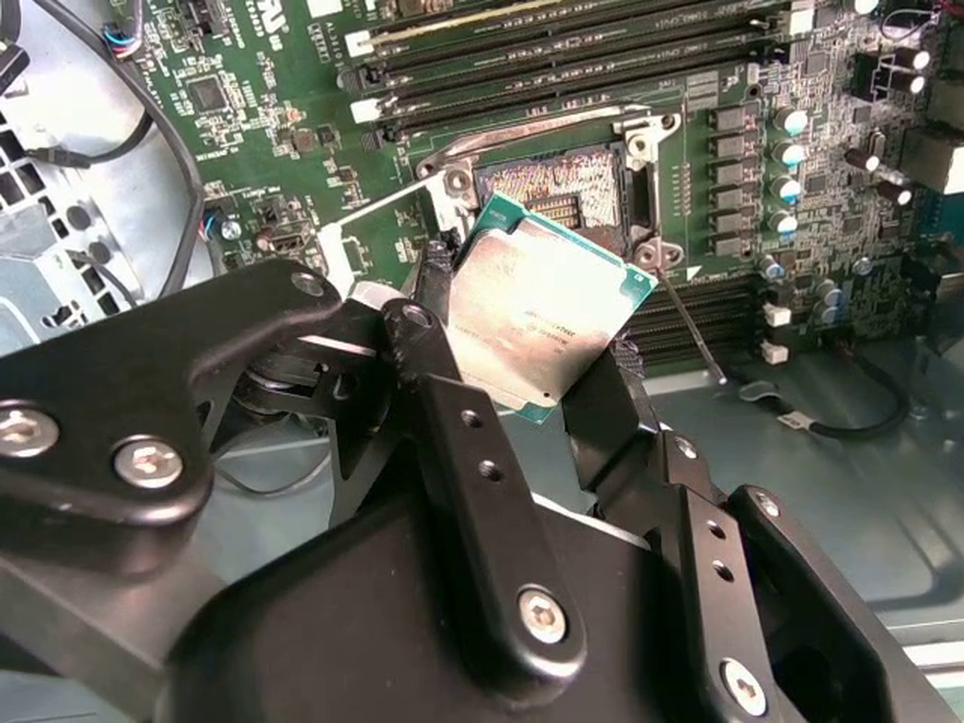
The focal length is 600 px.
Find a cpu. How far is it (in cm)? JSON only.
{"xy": [539, 306], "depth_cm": 14.3}
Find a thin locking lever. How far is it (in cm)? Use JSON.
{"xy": [695, 330], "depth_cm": 22.7}
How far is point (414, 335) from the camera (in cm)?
11.2
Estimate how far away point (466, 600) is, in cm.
6.5
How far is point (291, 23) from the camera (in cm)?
20.9
